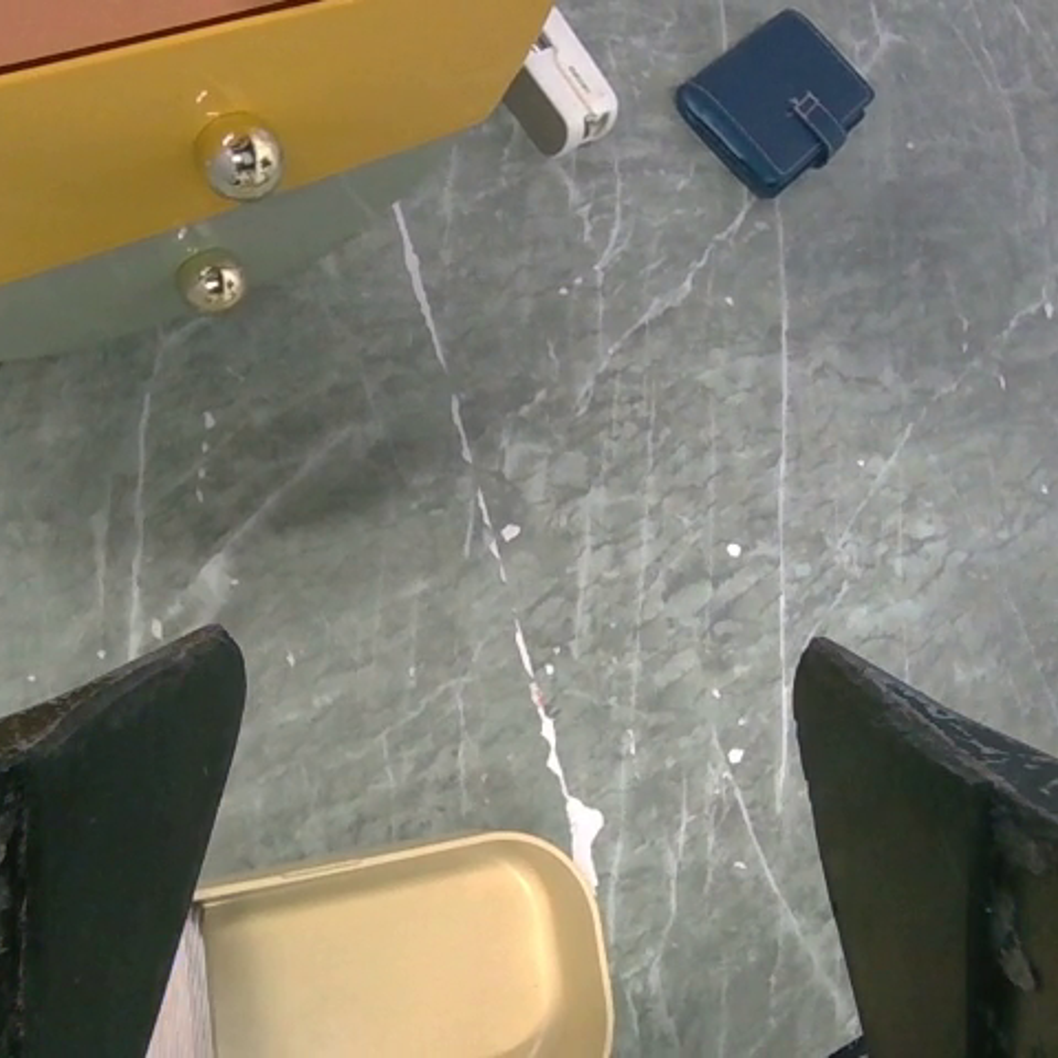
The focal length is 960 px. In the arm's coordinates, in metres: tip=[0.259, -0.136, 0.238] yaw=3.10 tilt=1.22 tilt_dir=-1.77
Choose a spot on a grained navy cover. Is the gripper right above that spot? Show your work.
Grained navy cover: pixel (772, 104)
Going straight down, the gripper lands at: (287, 747)
Gap right in the image ≈ 0.213 m
Gap up in the image ≈ 0.341 m
Image right, in the arm's axes = (cos(yaw), sin(yaw)) = (cos(3.10), sin(3.10)) = (-0.999, 0.042)
Image up, in the arm's axes = (-sin(yaw), cos(yaw)) = (-0.042, -0.999)
Move = gap right × image right + gap up × image up = 0.213 × (-0.999, 0.042) + 0.341 × (-0.042, -0.999) = (-0.227, -0.332) m
Goal = tip + move = (0.259, -0.136) + (-0.227, -0.332) = (0.032, -0.468) m
Length of the move = √((-0.227)² + (-0.332)²) = 0.402 m
Lined up (within 0.02 m)? 0.402 ≥ 0.02, so no
